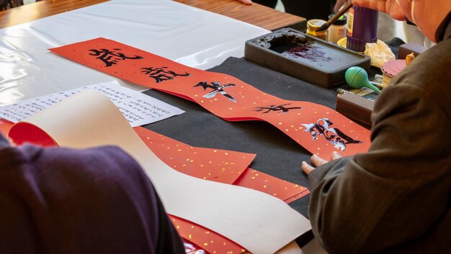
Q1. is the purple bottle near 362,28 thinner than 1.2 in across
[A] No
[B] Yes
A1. [A]

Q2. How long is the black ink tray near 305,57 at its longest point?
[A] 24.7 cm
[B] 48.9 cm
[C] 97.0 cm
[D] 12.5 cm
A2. [A]

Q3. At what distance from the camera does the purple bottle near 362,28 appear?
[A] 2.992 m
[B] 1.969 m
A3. [B]

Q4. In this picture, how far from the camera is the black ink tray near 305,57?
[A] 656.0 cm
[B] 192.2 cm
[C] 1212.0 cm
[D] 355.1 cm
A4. [B]

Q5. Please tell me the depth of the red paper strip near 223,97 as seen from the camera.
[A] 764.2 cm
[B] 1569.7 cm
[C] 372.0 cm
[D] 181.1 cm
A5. [D]

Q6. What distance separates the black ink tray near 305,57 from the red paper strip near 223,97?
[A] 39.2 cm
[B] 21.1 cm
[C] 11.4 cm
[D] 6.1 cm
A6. [B]

